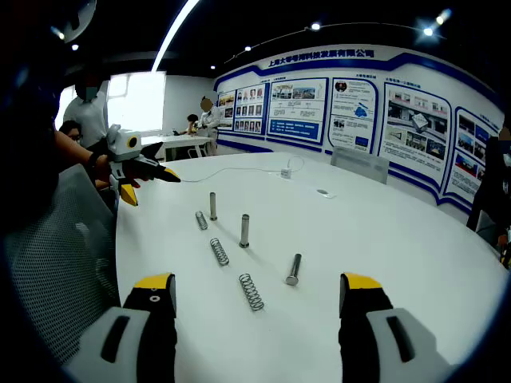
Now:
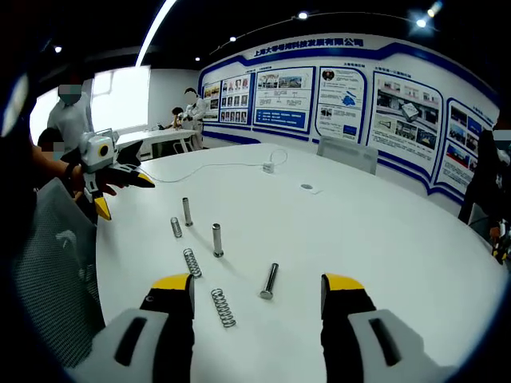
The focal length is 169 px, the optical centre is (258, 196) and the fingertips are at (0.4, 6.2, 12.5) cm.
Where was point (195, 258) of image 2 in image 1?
[222, 247]
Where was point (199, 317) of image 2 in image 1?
[226, 300]
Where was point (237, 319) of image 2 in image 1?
[264, 303]
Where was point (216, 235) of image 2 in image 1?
[245, 226]
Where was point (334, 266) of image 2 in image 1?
[352, 262]
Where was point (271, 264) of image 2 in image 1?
[295, 254]
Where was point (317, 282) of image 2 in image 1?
[336, 281]
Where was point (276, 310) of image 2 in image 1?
[301, 296]
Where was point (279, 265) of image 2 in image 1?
[302, 256]
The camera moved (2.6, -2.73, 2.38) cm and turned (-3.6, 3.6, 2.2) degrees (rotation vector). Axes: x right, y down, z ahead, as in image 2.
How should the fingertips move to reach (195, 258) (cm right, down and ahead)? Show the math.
In image 1: (222, 247)
Lens distortion: too large to triangulate
Estimated depth ≈ 23.2 cm
Right of the camera ≈ -9.7 cm
Down from the camera ≈ 9.5 cm
From the fingertips = (right, down, depth) - fingertips = (-9.7, 9.5, 23.2) - (0.4, 6.2, 12.5) = (-10.1, 3.3, 10.7) cm
Between the fingers? no
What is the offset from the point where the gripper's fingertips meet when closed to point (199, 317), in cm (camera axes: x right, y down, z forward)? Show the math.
In image 1: (226, 300)
Lens distortion: too large to triangulate
Estimated depth ≈ 15.4 cm
Right of the camera ≈ -7.1 cm
Down from the camera ≈ 14.4 cm
From the fingertips = (right, down, depth) - fingertips = (-7.1, 14.4, 15.4) - (0.4, 6.2, 12.5) = (-7.5, 8.2, 2.9) cm
Between the fingers? no
